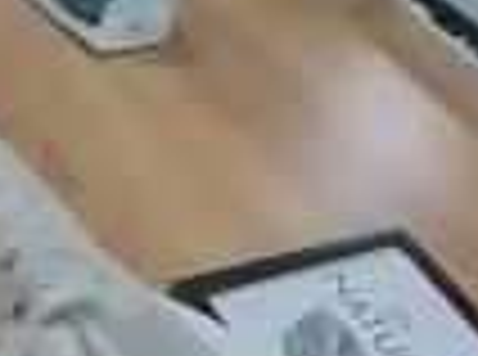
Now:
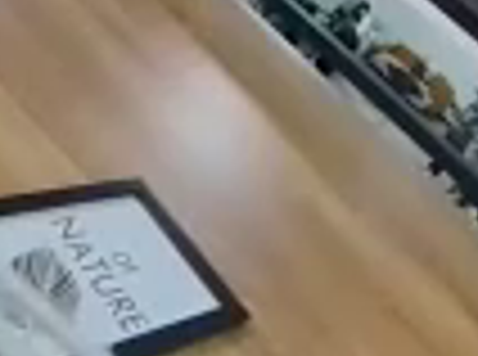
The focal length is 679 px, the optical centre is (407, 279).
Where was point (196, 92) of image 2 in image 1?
[423, 132]
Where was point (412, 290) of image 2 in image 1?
out of view
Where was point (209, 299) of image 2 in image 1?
out of view
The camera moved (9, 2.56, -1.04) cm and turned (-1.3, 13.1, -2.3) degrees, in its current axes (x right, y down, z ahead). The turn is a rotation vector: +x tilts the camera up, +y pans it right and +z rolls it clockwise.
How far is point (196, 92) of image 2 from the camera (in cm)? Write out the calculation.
Same point in image 1: (423, 132)
Lens distortion: too large to triangulate
Depth ≈ 69.3 cm
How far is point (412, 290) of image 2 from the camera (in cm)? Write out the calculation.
Same point in image 1: out of view, so can't triangulate
Depth ≈ 67.6 cm
